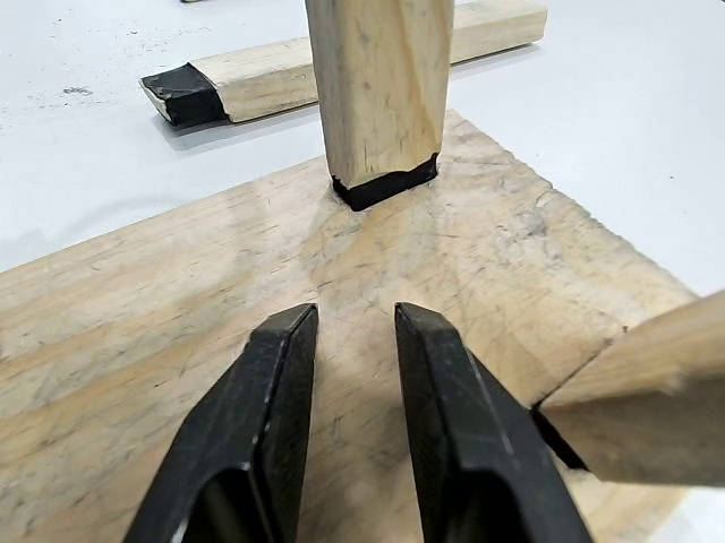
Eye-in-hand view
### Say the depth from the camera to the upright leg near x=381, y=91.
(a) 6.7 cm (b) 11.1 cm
(b) 11.1 cm

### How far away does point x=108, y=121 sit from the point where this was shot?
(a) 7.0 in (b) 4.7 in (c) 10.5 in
(a) 7.0 in

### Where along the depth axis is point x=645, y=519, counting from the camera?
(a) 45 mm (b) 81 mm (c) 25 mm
(b) 81 mm

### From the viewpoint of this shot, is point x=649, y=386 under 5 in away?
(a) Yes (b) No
(a) Yes

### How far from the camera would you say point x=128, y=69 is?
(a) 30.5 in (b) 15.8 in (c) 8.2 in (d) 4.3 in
(c) 8.2 in

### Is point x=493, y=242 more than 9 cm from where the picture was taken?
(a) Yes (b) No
(a) Yes

